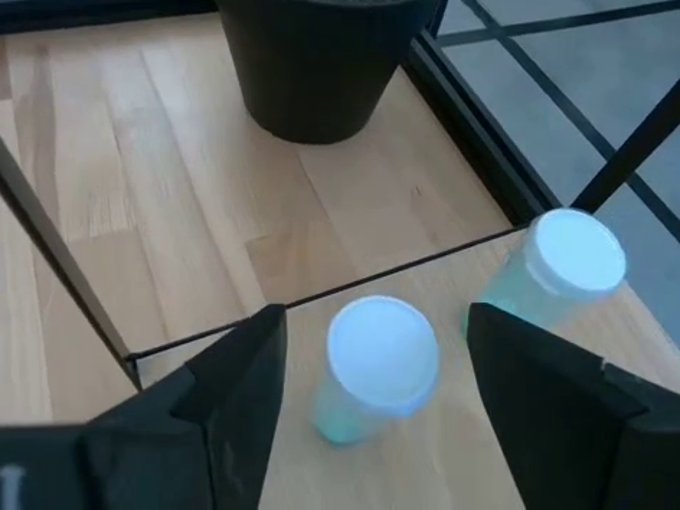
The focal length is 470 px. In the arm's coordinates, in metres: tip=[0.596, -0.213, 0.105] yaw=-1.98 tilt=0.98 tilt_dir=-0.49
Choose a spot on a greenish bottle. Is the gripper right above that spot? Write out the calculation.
Greenish bottle: pixel (376, 369)
Where the gripper would land: (386, 328)
Gap right in the image ≈ -0.002 m
Gap up in the image ≈ -0.010 m
Image right, in the arm's axes = (cos(yaw), sin(yaw)) = (cos(-1.98), sin(-1.98)) = (-0.398, -0.917)
Image up, in the arm's axes = (-sin(yaw), cos(yaw)) = (0.917, -0.398)
Move = gap right * image right + gap up * image up = -0.002 * (-0.398, -0.917) + (-0.010) * (0.917, -0.398) = (-0.008, 0.006) m
Goal = tip + move = (0.596, -0.213) + (-0.008, 0.006) = (0.588, -0.207) m
Distance to move = sqrt((-0.008)^2 + 0.006^2) = 0.010 m
Lined up (within 0.02 m)? 0.010 < 0.02, so yes
